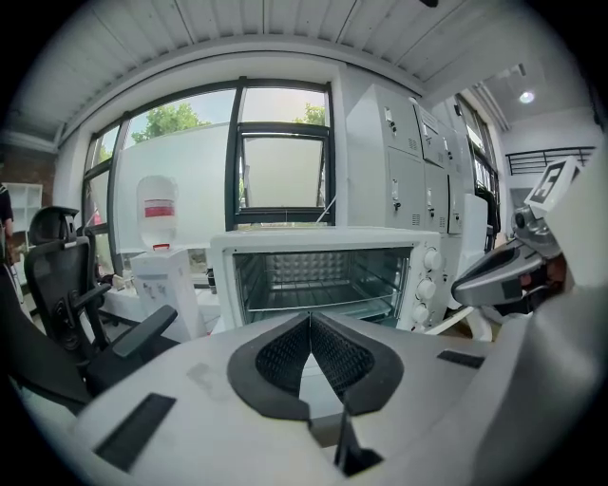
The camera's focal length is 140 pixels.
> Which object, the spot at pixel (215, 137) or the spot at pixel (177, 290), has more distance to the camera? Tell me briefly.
The spot at pixel (215, 137) lies farther out.
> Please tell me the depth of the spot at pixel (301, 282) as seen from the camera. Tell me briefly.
The depth is 46.4 centimeters.
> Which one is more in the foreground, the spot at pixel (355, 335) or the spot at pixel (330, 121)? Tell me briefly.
The closer one is the spot at pixel (355, 335).
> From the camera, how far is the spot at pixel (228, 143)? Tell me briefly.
Depth: 100.2 centimeters.
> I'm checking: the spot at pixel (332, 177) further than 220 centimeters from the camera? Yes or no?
no
